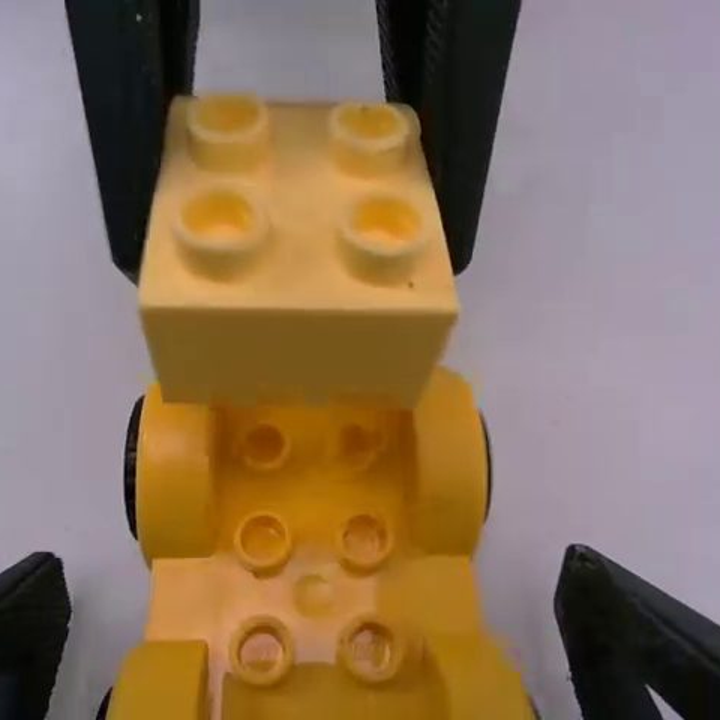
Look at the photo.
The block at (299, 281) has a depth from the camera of 6.0 centimetres.
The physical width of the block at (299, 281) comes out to 3.1 centimetres.
